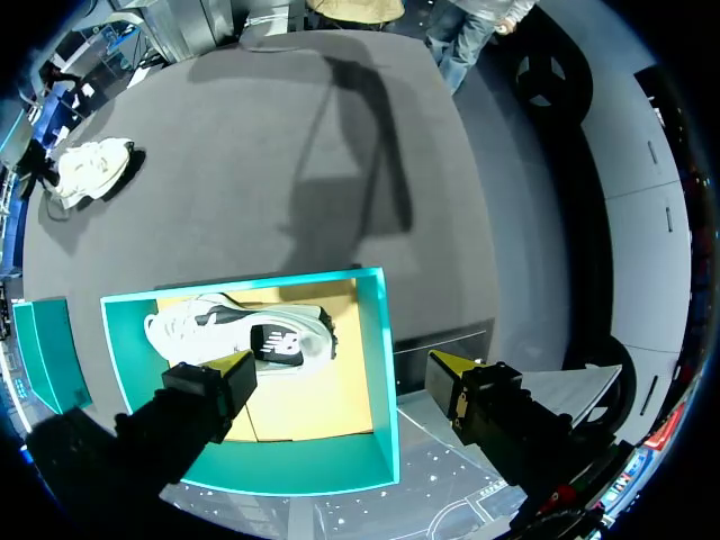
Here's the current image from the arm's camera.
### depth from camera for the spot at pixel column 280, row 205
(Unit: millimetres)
It's roughly 354mm from the lens.

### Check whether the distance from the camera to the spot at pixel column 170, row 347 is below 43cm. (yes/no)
Yes

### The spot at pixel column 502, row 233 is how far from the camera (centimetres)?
Its depth is about 126.1cm.

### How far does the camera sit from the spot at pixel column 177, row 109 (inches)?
Maybe 12.8in.

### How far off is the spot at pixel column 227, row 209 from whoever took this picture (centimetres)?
Roughly 34.2cm.

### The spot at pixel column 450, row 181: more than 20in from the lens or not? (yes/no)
No

